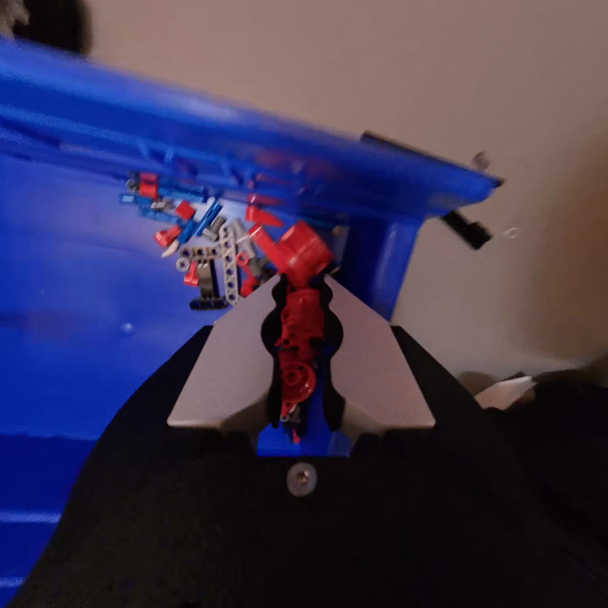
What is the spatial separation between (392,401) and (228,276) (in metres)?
0.119

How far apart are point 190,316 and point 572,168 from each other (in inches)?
10.55

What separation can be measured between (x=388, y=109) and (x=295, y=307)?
124 mm

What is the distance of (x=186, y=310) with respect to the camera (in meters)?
0.166

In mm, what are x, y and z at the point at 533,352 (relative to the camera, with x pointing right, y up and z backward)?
(191, -40, -212)

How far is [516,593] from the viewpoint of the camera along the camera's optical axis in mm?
38

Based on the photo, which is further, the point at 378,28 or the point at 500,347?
the point at 500,347

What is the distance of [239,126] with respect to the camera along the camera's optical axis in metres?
0.054

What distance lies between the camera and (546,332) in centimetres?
20.7

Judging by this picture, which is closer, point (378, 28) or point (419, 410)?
point (419, 410)

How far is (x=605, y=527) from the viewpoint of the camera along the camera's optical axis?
0.135 m

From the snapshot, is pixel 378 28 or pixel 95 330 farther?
pixel 95 330

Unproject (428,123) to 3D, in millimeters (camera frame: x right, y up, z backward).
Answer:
(73, 105, -149)

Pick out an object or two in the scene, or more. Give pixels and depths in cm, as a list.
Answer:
- blue bin [82, 296]: 15.6 cm

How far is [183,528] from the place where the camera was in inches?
1.71

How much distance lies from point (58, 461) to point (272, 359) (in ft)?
0.643

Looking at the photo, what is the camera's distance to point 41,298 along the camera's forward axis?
0.154 metres

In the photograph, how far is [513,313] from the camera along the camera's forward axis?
19.7 centimetres
